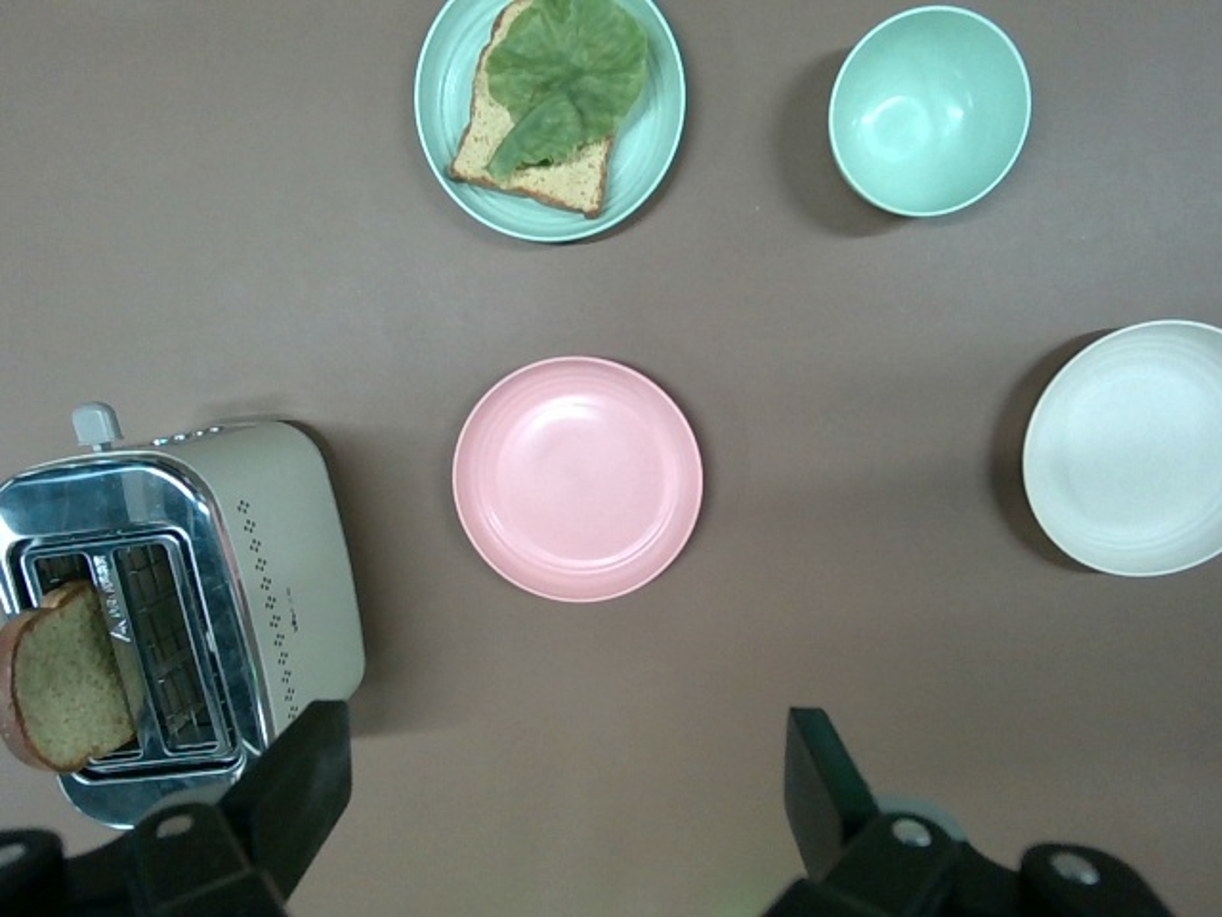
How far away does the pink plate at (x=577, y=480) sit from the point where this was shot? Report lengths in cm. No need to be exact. Its depth is about 60 cm.
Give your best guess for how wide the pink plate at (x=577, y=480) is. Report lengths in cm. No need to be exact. The pink plate at (x=577, y=480): about 20 cm.
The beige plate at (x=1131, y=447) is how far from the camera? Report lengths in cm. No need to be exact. It's 57 cm away.
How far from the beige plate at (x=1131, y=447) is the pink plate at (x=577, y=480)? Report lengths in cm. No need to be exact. Somewhere around 43 cm.
